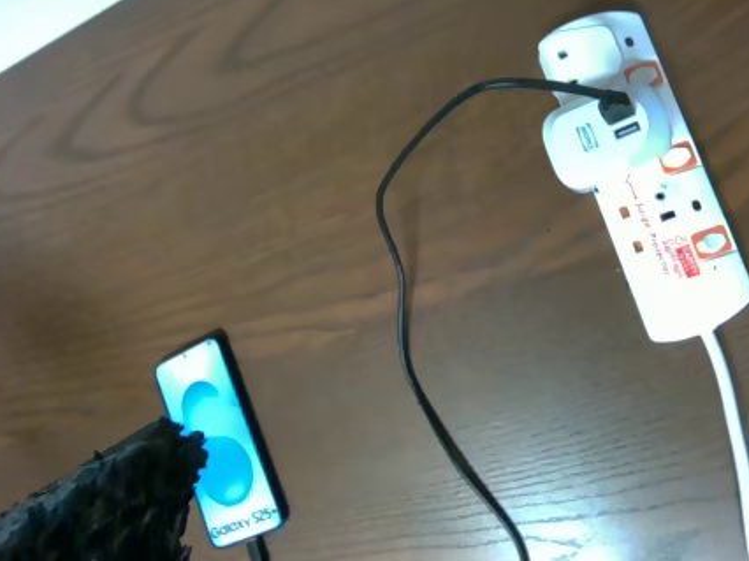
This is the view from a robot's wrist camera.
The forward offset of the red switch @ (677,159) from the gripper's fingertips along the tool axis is 26.0cm.
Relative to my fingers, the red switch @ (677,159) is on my right.
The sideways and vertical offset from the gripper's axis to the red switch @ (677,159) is 13.4cm to the right and 2.5cm down.
